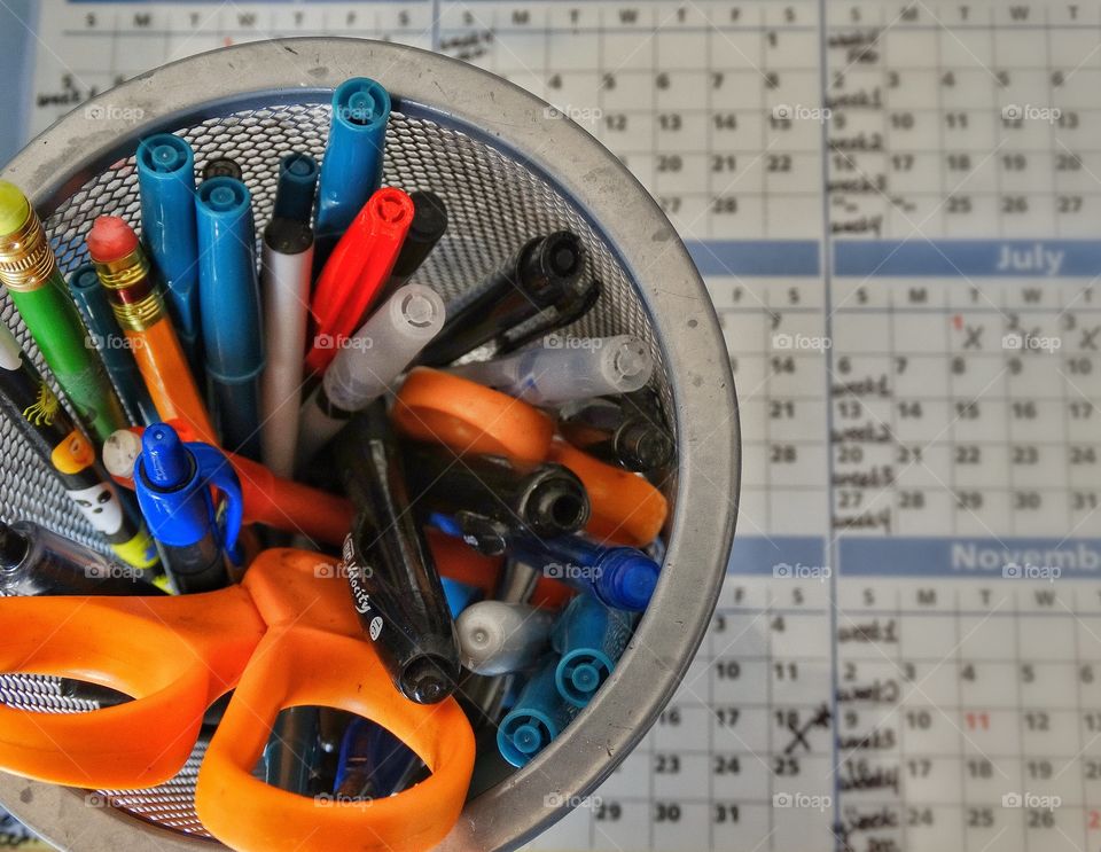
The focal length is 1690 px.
the white pen at pixel (568, 369) depth value (cm) ... 28.4
sensor-to-felt tip marker at pixel (396, 565) distance (cm) ... 27.0
the red marker at pixel (357, 272) distance from viewpoint (cm) ... 27.3
camera range to the blue marker at pixel (232, 311) (cm) ... 27.2
3D distance between the red marker at pixel (357, 272) and the blue marker at pixel (232, 311) (cm) ... 2.1
